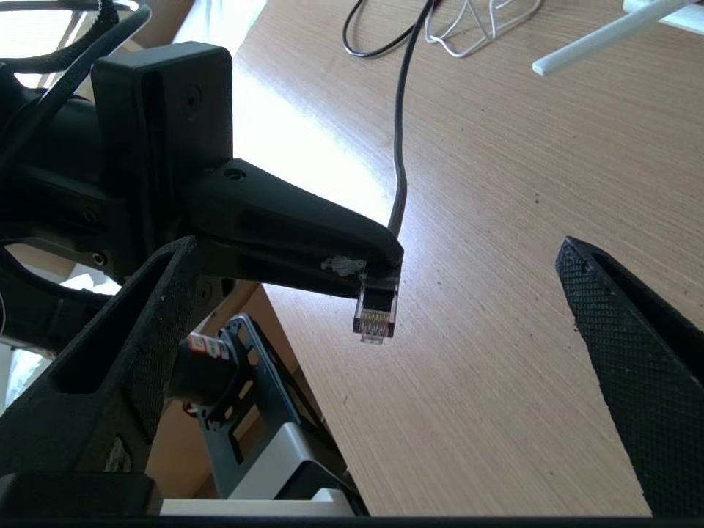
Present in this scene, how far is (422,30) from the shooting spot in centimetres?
57.1

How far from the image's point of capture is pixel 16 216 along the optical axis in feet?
0.541

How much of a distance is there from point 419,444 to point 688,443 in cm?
31.5

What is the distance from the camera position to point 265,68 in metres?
0.899

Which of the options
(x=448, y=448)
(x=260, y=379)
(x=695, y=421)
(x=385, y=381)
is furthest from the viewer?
(x=260, y=379)

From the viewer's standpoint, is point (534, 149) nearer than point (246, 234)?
No

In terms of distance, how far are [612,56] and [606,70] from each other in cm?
1.1

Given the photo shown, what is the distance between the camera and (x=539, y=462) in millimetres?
300

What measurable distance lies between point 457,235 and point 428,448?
7.03 inches

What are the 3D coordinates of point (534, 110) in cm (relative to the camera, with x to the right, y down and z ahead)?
(15.3, -12.9, 40.5)

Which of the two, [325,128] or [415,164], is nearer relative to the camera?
[415,164]

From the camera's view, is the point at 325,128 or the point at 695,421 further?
the point at 325,128

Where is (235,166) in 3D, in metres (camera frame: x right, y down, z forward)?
(-0.043, -0.036, 0.174)

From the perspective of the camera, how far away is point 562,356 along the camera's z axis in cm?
31.5

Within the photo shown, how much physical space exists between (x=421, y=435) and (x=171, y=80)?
1.032 feet

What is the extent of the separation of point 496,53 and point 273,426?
17.91 inches

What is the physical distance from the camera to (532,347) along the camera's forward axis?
1.088 feet

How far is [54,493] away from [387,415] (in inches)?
14.37

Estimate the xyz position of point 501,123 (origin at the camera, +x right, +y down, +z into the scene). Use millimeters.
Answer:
(132, -125, 426)

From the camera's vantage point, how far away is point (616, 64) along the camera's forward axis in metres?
0.363

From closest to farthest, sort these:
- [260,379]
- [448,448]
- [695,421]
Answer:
[695,421], [448,448], [260,379]

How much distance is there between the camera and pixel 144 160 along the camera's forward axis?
149mm

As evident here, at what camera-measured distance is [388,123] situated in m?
0.555
